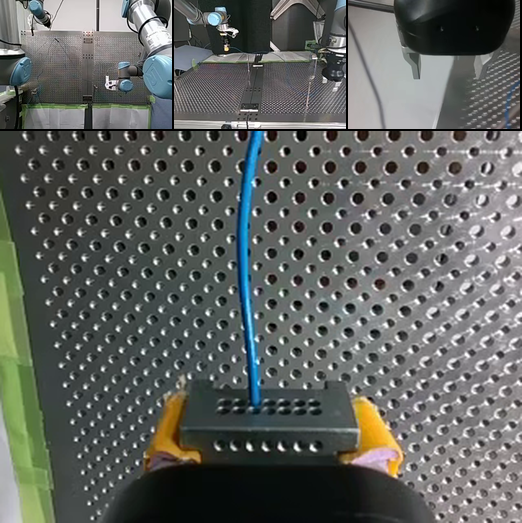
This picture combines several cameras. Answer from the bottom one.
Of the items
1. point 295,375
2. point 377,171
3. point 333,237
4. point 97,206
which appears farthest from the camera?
point 295,375

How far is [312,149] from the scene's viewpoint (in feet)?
1.093

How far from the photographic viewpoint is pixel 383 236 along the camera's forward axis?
34.6cm

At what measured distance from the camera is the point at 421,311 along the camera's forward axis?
0.362 metres

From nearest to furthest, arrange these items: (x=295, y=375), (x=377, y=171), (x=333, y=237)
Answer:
1. (x=377, y=171)
2. (x=333, y=237)
3. (x=295, y=375)

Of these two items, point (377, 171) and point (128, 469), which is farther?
point (128, 469)

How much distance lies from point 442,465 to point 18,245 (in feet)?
1.290

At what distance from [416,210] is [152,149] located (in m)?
0.189

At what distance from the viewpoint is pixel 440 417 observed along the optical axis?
1.288 ft

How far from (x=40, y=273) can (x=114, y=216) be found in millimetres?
88

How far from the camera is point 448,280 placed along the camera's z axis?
1.147 feet

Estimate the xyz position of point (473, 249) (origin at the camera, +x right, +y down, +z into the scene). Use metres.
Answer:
(0.146, -0.053, 0.338)

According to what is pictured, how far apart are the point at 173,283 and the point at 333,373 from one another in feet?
0.482

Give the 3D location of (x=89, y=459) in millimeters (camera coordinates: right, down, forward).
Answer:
(-169, 131, 483)

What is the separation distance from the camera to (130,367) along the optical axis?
0.430 metres

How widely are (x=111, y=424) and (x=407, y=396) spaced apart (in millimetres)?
269

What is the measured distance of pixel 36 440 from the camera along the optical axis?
48.6 cm

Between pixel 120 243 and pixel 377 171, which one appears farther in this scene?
pixel 120 243

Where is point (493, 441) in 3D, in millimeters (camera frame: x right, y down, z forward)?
(186, 92, 392)

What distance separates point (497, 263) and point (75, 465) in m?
0.419

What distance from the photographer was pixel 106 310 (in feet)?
1.350

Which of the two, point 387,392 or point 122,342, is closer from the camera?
point 387,392

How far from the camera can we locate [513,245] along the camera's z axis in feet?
1.091
